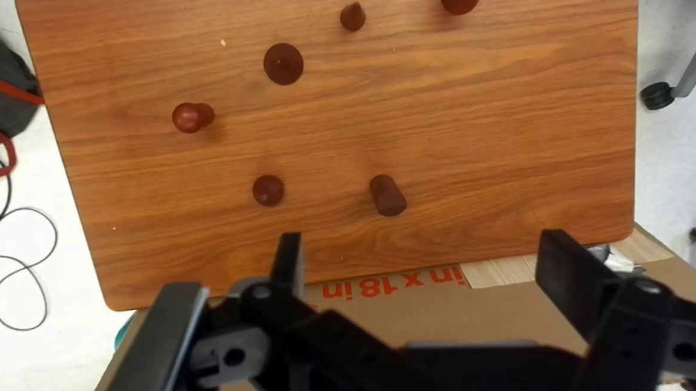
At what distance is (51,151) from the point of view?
1.199 m

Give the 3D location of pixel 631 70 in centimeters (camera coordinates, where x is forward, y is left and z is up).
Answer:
(44.5, -28.9, 12.7)

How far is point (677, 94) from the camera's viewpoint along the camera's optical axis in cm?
111.8

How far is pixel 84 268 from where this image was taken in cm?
128.6

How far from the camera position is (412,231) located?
0.486m

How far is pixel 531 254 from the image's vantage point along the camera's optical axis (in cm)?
49.8

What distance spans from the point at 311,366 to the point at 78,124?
0.462 meters

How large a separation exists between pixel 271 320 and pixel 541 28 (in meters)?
0.438

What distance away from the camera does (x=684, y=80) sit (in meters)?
1.107

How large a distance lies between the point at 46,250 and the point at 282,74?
120.0 cm

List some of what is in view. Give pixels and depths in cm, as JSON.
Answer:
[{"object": "tabletop", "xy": [503, 132], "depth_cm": 45.9}, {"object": "cardboard", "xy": [473, 314], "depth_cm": 43.5}, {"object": "cylindrical block", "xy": [388, 196], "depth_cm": 40.7}]

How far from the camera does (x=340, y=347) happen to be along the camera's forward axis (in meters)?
0.085

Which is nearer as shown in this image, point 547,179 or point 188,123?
point 188,123

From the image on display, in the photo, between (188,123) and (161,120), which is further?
(161,120)

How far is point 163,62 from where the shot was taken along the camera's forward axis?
1.429 ft

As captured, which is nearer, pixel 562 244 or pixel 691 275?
pixel 562 244

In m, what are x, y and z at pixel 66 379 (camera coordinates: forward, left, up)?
(1.389, 0.897, -0.588)

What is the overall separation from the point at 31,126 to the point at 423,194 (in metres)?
1.186
